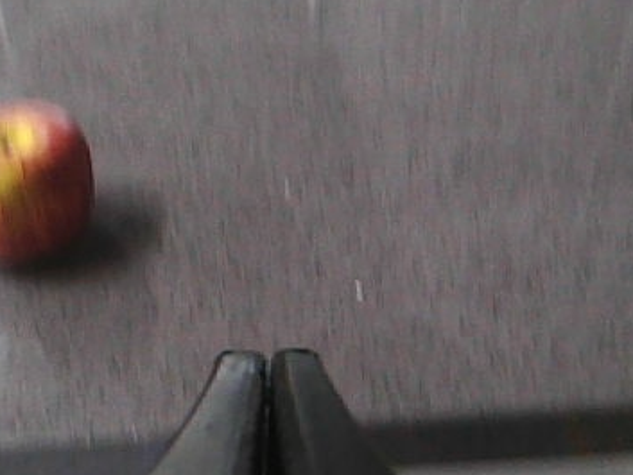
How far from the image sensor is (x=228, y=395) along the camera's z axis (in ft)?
0.348

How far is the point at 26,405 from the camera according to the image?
1.217 ft

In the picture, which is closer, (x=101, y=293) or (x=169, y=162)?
(x=101, y=293)

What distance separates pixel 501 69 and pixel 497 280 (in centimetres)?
19.8

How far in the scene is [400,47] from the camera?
59.6 centimetres

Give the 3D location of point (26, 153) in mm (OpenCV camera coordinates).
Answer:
(-133, -39, 401)

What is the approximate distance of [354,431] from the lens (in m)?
0.100

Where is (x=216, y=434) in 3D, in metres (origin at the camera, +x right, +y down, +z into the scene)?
(-0.011, 0.021, 0.096)

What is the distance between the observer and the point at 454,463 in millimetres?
386

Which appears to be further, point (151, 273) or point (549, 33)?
point (549, 33)

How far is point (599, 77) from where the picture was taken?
22.27 inches

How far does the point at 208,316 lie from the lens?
409mm

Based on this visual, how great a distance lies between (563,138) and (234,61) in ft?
0.710

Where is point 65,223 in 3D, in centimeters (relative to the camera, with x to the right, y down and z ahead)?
(-12.0, -0.7, 41.9)

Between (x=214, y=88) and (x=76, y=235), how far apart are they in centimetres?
16.6

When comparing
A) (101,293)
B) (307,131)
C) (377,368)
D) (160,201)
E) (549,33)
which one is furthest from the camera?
(549,33)

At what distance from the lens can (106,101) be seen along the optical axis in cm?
55.0

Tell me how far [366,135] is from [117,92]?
16.4 cm

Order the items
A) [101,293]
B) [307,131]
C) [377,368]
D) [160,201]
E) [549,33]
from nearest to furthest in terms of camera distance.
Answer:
[377,368] → [101,293] → [160,201] → [307,131] → [549,33]

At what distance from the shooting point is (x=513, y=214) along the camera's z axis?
1.530 feet

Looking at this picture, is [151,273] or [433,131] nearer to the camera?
[151,273]

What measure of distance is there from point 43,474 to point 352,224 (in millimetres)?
190

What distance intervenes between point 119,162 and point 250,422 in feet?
1.375
